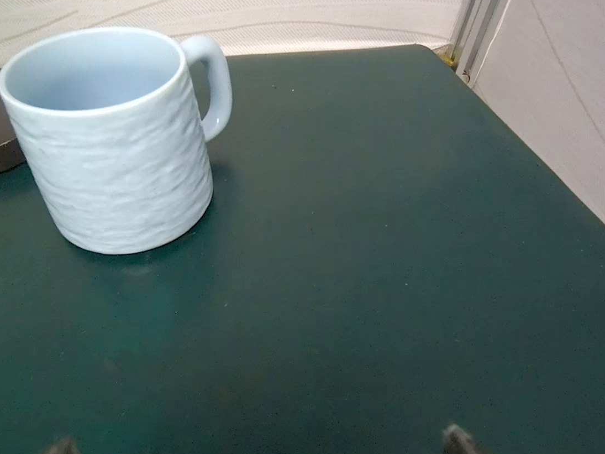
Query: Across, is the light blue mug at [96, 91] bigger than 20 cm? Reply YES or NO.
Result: NO
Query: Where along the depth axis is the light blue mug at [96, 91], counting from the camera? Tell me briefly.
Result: Around 22.8 cm.
